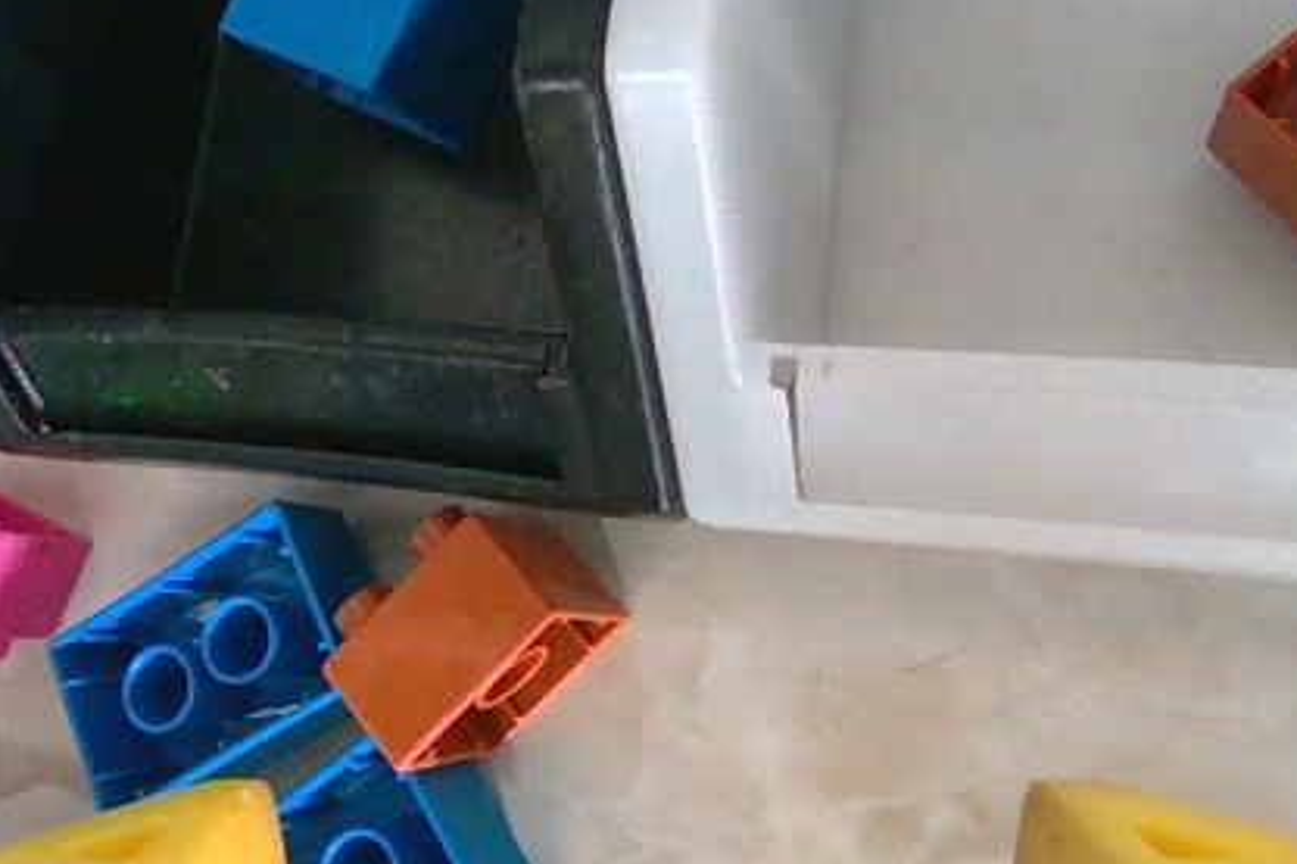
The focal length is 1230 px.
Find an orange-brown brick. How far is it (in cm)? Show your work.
Location: (450, 656)
Opposite edges: (369, 727), (559, 538)
Size in the image = sqrt((559 - 369)^2 + (727 - 538)^2) = 268 px
True size ≈ 3.8 cm
Distance from the camera = focal length * true size / size in the image = 1230 * 3.8 / 268 = 17.4 cm
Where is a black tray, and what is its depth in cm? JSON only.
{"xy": [132, 244], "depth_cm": 21.4}
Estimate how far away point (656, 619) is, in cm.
19.1
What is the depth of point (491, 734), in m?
0.188
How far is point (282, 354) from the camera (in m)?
0.169
